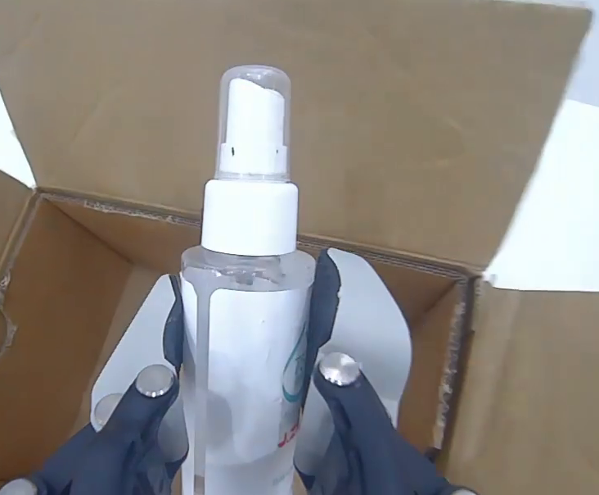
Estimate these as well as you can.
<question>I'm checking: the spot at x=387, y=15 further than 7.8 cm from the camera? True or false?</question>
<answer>True.</answer>
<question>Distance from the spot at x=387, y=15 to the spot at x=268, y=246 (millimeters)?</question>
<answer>Roughly 114 mm.</answer>
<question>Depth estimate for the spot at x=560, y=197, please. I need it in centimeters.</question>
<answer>Roughly 40.0 cm.</answer>
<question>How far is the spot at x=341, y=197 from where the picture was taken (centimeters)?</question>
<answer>Roughly 21.3 cm.</answer>
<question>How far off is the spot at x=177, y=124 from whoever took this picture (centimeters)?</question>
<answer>Roughly 21.5 cm.</answer>
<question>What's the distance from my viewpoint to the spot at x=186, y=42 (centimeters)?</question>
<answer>Roughly 19.1 cm.</answer>
